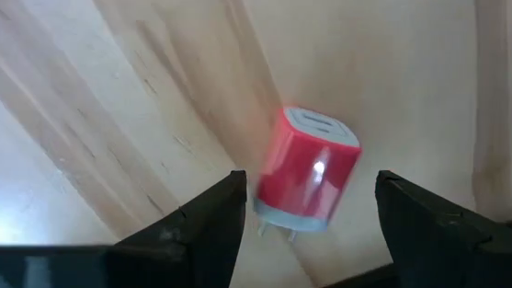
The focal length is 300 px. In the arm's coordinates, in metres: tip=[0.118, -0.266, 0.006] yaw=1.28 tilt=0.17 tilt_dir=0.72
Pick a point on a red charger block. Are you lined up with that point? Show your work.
Red charger block: pixel (309, 180)
Going straight down, the gripper lands at: (313, 182)
Gap right in the image ≈ -0.004 m
Gap up in the image ≈ 0.007 m
Image right, in the arm's axes = (cos(yaw), sin(yaw)) = (cos(1.28), sin(1.28)) = (0.287, 0.958)
Image up, in the arm's axes = (-sin(yaw), cos(yaw)) = (-0.958, 0.287)
Move = gap right · image right + gap up · image up = -0.004 · (0.287, 0.958) + 0.007 · (-0.958, 0.287) = (-0.008, -0.002) m
Target = tip + move = (0.118, -0.266) + (-0.008, -0.002) = (0.110, -0.268) m
Length of the move = √((-0.008)² + (-0.002)²) = 0.008 m
Lined up (within 0.02 m)? 0.008 < 0.02, so yes
